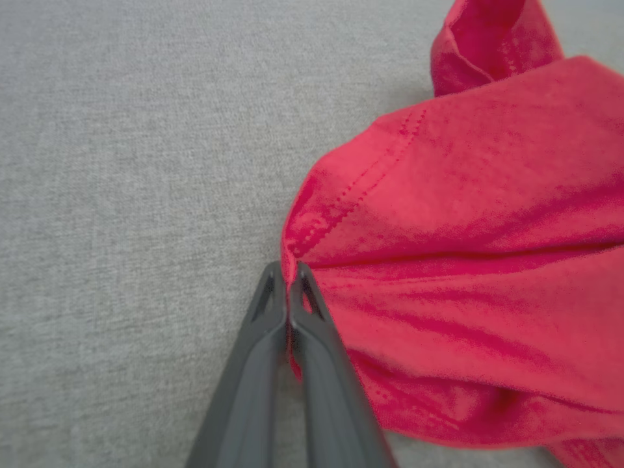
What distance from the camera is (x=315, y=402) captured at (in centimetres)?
6.2

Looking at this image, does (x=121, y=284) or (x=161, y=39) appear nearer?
(x=121, y=284)

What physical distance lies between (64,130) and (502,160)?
0.543ft

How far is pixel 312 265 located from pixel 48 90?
0.139 m

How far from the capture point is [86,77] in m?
0.141

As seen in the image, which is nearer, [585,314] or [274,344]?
[274,344]

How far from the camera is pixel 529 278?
0.344ft

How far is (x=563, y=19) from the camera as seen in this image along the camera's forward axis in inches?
11.75

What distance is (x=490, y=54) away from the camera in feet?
0.435

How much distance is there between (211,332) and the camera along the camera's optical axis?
0.092 meters

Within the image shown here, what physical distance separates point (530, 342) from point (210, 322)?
0.326ft

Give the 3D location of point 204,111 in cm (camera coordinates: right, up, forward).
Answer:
(-4.7, 5.4, 13.9)

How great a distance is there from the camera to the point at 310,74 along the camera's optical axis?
6.63 inches

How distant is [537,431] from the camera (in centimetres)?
9.0

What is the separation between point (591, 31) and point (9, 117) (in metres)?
0.451

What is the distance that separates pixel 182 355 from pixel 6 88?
5.71 inches

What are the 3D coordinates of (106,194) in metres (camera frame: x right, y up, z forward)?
(-0.073, 0.014, 0.109)

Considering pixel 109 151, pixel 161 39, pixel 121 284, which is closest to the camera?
pixel 121 284

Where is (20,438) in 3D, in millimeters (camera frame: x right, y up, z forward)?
(-73, -51, 70)

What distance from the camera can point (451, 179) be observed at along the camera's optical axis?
115mm

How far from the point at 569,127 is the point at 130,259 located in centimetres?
15.5

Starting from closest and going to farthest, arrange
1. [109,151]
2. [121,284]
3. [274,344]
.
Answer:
[274,344], [121,284], [109,151]

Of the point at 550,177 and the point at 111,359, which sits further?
the point at 550,177
